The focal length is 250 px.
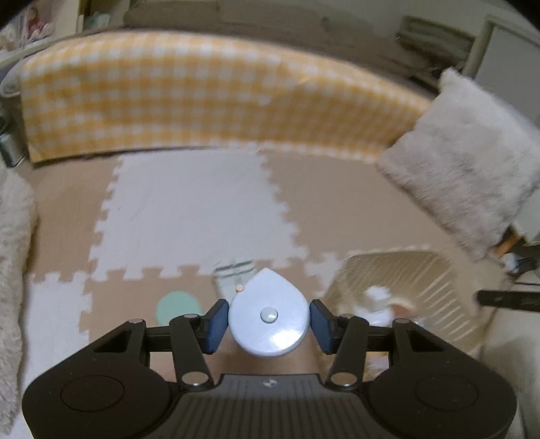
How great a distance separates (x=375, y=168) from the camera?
23.50 inches

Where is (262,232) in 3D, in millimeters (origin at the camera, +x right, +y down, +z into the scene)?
(-10, -19, 361)

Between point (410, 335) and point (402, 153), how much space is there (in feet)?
1.918

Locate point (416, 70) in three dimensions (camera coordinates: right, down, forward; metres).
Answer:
(1.168, -1.398, 1.378)

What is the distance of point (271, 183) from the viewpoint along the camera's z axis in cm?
44.3

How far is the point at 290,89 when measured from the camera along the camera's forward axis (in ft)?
1.294

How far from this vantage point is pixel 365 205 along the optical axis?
469 millimetres

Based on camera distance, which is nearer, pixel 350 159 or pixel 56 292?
pixel 56 292

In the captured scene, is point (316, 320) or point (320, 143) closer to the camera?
point (316, 320)

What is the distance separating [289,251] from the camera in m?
0.349

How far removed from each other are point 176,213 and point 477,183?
596mm

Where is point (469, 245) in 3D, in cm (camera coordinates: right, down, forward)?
(46.6, -0.2, 45.2)

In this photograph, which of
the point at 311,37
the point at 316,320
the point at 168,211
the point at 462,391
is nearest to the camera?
the point at 462,391

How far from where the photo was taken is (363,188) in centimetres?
51.0

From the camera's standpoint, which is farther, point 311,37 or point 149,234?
point 311,37

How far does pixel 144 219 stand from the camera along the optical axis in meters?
0.329

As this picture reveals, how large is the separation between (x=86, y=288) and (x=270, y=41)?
1498 millimetres

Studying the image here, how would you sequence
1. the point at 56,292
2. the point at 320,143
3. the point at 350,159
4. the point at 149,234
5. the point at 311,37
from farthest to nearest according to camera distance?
the point at 311,37, the point at 350,159, the point at 320,143, the point at 149,234, the point at 56,292

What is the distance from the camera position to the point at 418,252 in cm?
26.5

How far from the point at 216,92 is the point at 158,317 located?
0.370 meters

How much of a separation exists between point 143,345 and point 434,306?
1.136 ft

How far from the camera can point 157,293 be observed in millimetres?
265

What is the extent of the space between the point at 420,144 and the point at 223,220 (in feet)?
1.598
